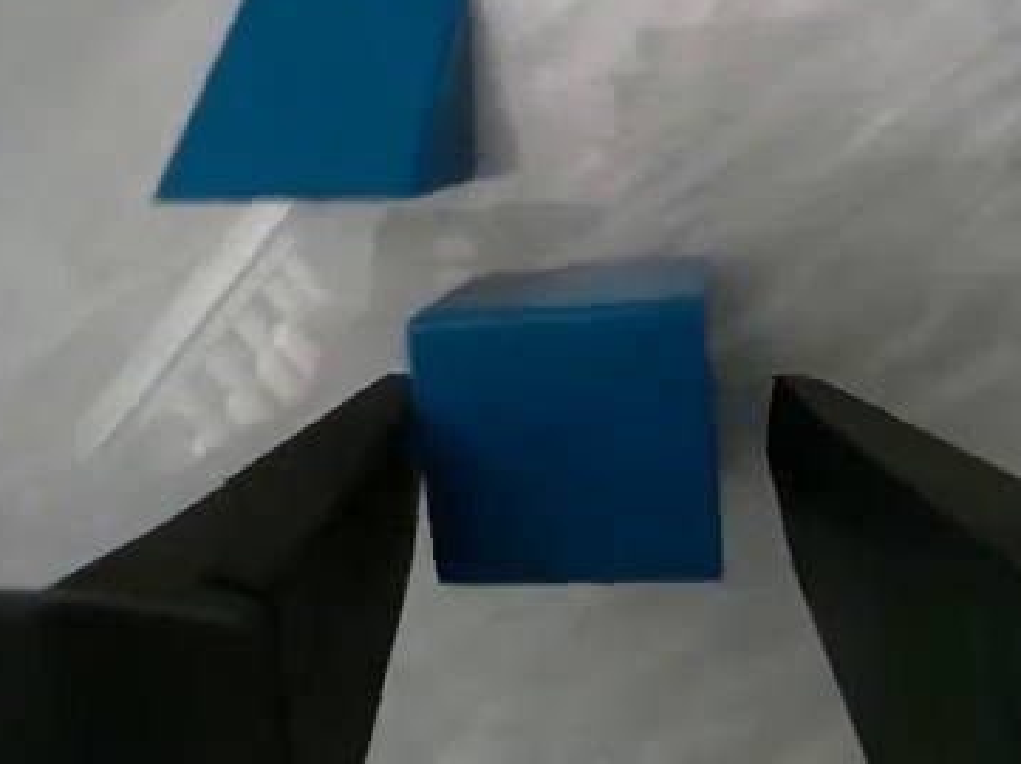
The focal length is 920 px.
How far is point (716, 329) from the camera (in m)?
0.115
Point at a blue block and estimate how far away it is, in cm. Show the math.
Pixel: (555, 355)
Edges: (420, 435), (711, 418)
Size in the image = √((711 − 420)² + (435 − 418)²) = 291 px
Real size ≈ 2.8 cm
Depth = focal length × real size ÷ size in the image = 920 × 2.8 ÷ 291 = 8.9 cm
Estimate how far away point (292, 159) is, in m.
0.097
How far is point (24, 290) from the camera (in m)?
0.140
